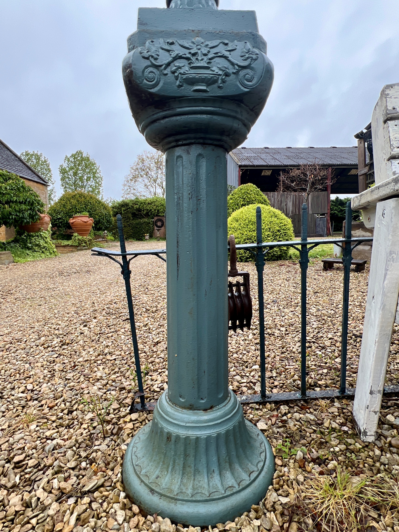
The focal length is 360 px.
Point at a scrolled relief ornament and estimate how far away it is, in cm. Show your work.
Location: (200, 64)
Opposite edges: (132, 61), (264, 66)
Apparent size = √((264 - 132)² + (66 - 61)²) = 132 px
Real size ≈ 34.0 cm
Distance = focal length × real size / apparent size = 360 × 34.0 / 132 = 92.7 cm
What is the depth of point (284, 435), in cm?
135.5
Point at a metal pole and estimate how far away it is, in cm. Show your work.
Location: (131, 310)
Opposite edges: (118, 214), (143, 407)
Apparent size = √((143 - 118)² + (407 - 214)²) = 195 px
Real size ≈ 75.9 cm
Distance = focal length × real size / apparent size = 360 × 75.9 / 195 = 140.1 cm
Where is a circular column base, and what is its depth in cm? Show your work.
Location: (198, 464)
Opposite edges: (123, 468), (274, 458)
Apparent size = √((274 - 123)² + (468 - 458)²) = 151 px
Real size ≈ 45.8 cm
Distance = focal length × real size / apparent size = 360 × 45.8 / 151 = 109.2 cm
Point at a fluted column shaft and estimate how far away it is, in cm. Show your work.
Location: (198, 276)
Opposite edges: (196, 144), (198, 408)
Apparent size = √((198 - 196)² + (408 - 144)²) = 264 px
Real size ≈ 77.9 cm
Distance = focal length × real size / apparent size = 360 × 77.9 / 264 = 106.2 cm
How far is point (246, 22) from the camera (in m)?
0.97
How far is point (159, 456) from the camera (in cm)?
111.4
